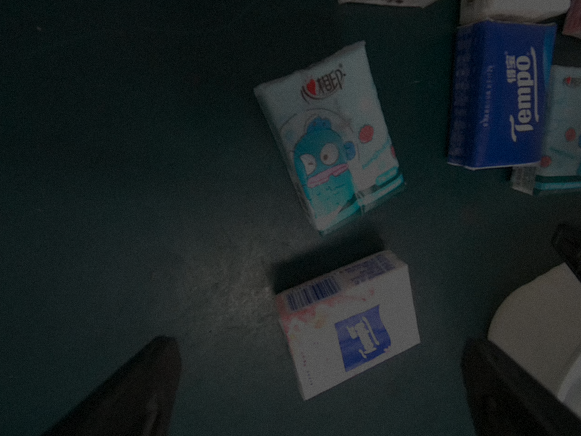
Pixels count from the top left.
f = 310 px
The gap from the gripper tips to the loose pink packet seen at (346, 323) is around 7 cm.
